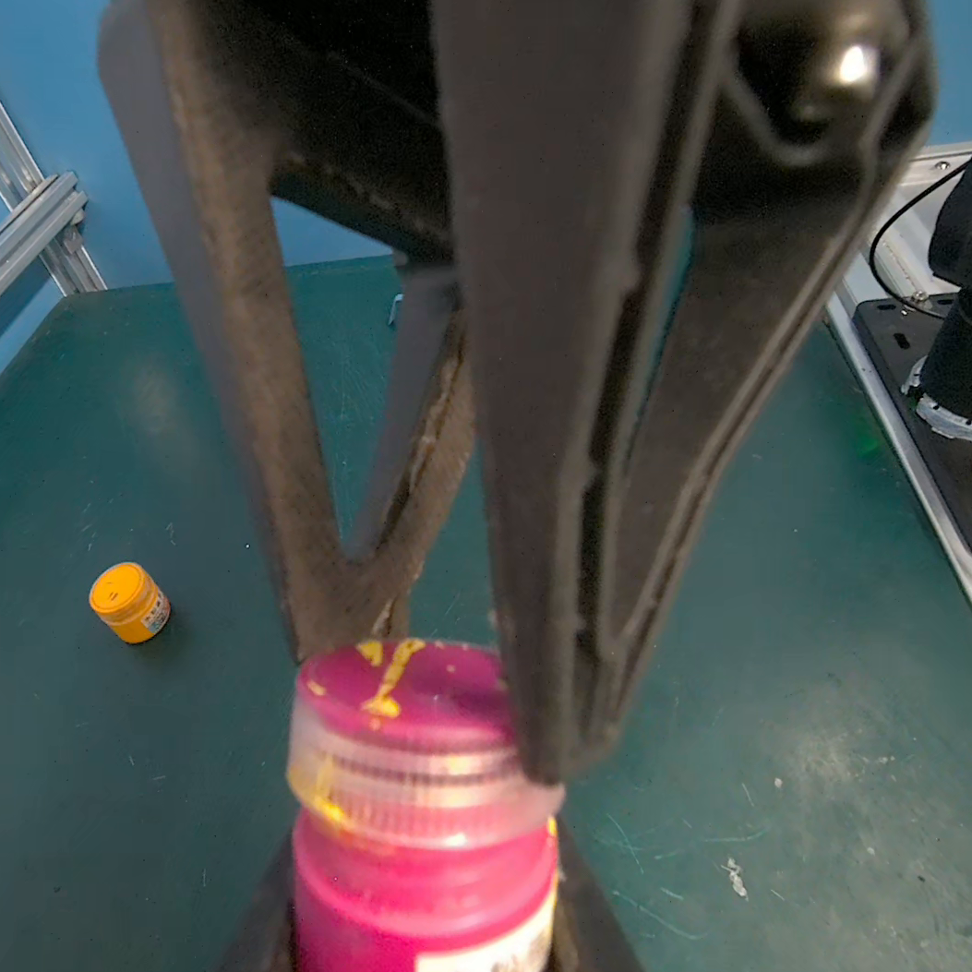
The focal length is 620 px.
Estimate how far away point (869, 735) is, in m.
0.270
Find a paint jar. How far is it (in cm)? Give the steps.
Location: (128, 603)
Opposite edges: (102, 574), (159, 630)
Apparent size = sqrt((159 - 102)^2 + (630 - 574)^2) = 80 px
Real size ≈ 4.4 cm
Distance = focal length * real size / apparent size = 620 * 4.4 / 80 = 34.1 cm
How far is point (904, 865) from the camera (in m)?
0.239
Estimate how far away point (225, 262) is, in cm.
7.3
